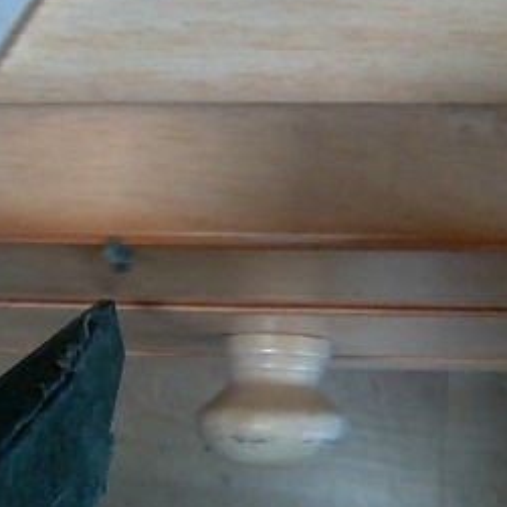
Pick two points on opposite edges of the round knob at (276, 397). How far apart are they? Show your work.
Real span ~ 1.7 cm
Edges: (211, 397), (330, 397)
Span in the image = 330 - 211 = 119 px
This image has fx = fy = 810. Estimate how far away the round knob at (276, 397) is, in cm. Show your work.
Depth = focal length * real span / span in the image = 810 * 1.7 / 119 = 11.6 cm
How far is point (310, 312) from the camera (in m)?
0.108
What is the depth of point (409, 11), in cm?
19.6
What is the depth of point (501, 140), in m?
0.082
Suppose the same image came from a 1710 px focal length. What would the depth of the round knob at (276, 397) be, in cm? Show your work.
Depth = focal length * real span / span in the image = 1710 * 1.7 / 119 = 24.4 cm
